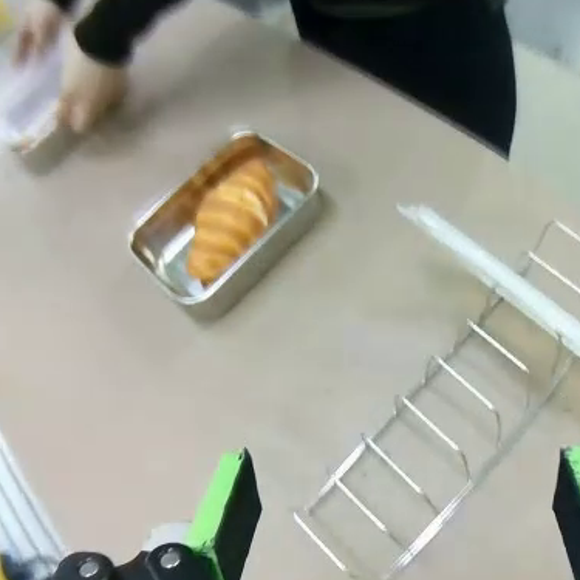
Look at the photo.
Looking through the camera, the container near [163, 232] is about 56.6 cm away.
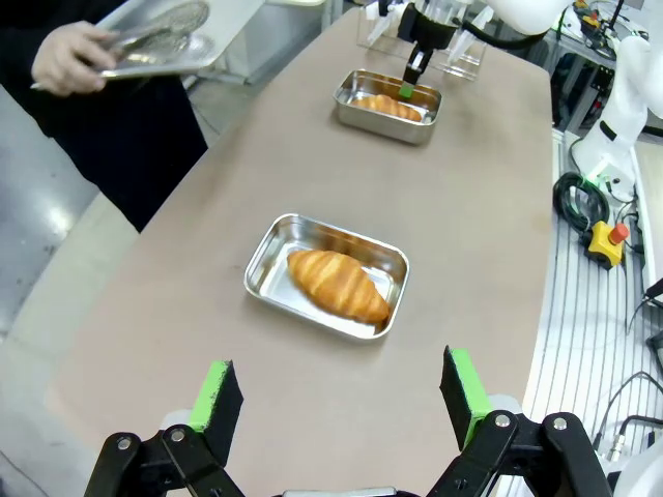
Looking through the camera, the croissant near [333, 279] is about 45.8 cm away.
